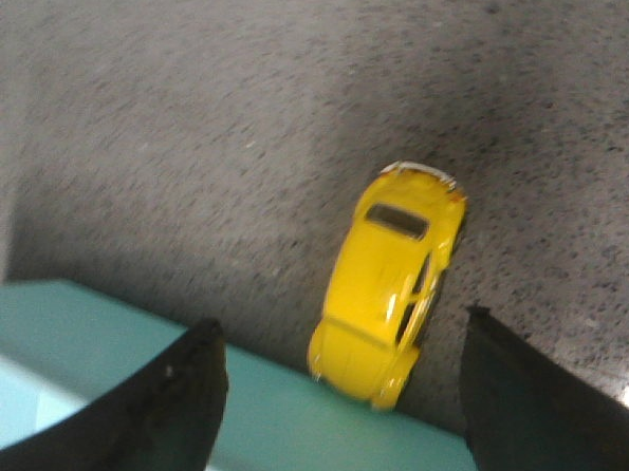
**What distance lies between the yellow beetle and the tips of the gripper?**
0.093 meters

